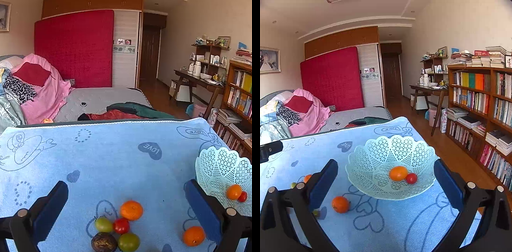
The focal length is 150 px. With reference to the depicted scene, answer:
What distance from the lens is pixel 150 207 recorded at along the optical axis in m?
0.245

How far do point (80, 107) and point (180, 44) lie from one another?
10.424 ft

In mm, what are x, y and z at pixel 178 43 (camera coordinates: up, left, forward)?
(2238, -1374, 3301)

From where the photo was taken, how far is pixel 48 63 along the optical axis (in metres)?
1.754

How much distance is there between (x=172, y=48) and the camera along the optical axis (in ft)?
12.206

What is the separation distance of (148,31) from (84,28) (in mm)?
3053

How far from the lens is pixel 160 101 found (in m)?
3.047

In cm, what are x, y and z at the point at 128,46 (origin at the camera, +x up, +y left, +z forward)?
(182.5, -5.4, 298.8)

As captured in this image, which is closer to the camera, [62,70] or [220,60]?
[220,60]

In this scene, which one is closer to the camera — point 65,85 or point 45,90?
point 45,90

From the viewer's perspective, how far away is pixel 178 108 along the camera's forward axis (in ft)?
8.958

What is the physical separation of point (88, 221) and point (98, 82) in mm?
2961

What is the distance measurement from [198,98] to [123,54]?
1.852m

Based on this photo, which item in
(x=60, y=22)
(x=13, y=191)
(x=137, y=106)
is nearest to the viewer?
(x=13, y=191)

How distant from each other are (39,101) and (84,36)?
2073 mm

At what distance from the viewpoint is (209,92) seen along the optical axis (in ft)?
7.116

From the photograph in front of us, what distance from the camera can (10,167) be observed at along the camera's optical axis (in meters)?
0.283

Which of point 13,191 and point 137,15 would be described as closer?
point 13,191

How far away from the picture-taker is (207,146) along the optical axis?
404 millimetres

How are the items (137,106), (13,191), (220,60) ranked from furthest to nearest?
(220,60), (137,106), (13,191)

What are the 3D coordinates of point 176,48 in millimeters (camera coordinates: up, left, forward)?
(2140, -1352, 3417)

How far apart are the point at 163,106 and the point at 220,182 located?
8.519ft

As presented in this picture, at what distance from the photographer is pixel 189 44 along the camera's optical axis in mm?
2695
